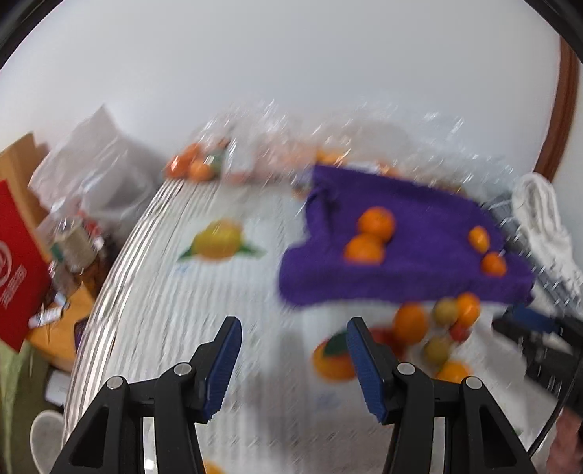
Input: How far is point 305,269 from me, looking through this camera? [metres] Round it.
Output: That's 0.19 metres.
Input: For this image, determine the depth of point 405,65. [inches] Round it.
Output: Looks like 13 inches.
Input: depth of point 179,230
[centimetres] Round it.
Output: 26 centimetres from the camera.
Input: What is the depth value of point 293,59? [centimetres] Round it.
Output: Roughly 34 centimetres.
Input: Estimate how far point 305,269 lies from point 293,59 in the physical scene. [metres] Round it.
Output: 0.37 metres or so.
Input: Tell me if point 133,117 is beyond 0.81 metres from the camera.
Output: No
